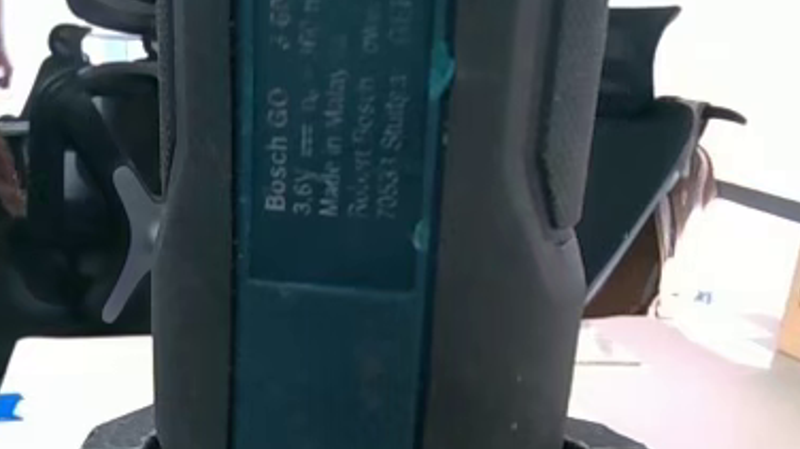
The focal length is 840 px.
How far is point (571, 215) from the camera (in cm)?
6.6
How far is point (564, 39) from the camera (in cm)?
6.1
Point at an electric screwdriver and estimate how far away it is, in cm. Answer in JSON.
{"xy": [384, 1], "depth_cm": 5.8}
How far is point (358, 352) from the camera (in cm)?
6.3
